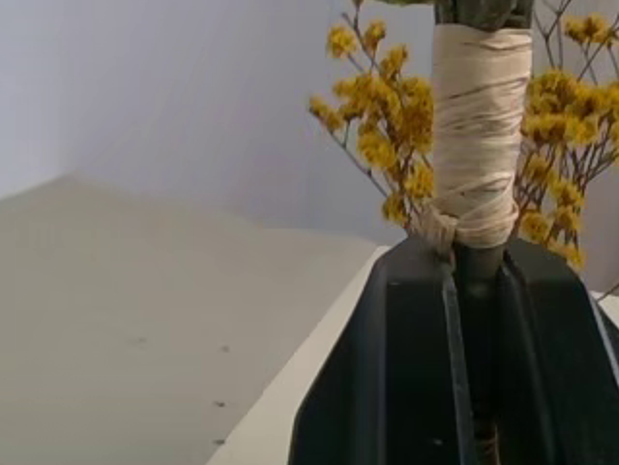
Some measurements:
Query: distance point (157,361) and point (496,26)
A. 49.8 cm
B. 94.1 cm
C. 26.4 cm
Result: A.
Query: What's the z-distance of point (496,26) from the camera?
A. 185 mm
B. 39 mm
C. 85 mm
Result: C.
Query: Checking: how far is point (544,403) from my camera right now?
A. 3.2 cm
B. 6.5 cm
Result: B.
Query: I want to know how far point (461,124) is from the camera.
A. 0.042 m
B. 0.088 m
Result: B.
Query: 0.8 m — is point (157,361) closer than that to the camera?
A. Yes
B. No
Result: A.
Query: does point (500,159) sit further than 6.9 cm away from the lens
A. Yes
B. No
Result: A.
